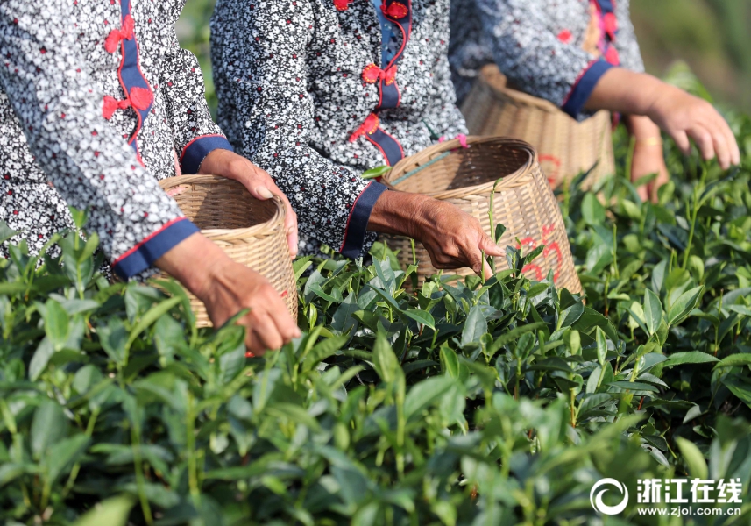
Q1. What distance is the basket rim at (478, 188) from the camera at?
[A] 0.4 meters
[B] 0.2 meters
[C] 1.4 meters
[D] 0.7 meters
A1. C

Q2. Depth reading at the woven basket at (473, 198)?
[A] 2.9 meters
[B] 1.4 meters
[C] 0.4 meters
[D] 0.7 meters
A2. B

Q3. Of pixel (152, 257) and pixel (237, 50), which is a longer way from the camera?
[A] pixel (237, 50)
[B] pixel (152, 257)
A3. A

